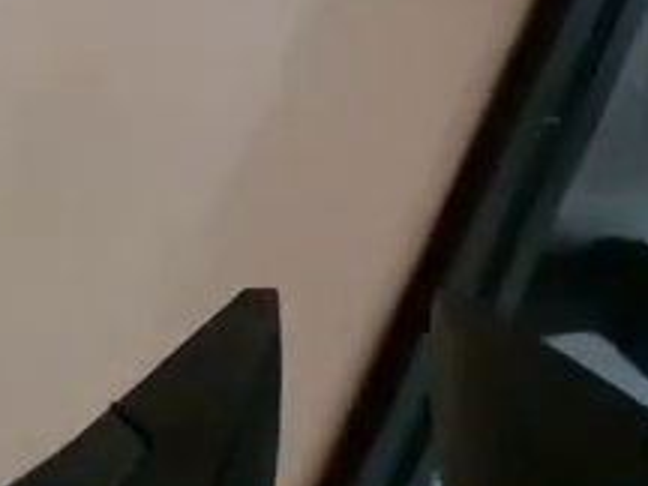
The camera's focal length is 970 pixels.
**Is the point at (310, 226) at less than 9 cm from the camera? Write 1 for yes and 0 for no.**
0

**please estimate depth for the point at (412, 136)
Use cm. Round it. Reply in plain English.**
Relative to the camera, the point at (412, 136) sits at a depth of 23 cm.

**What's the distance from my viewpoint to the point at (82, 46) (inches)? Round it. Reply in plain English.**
The point at (82, 46) lies at roughly 8 in from the camera.

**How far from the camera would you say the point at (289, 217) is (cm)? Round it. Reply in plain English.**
The range from the camera to the point at (289, 217) is 22 cm.

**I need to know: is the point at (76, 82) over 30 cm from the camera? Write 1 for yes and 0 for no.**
0

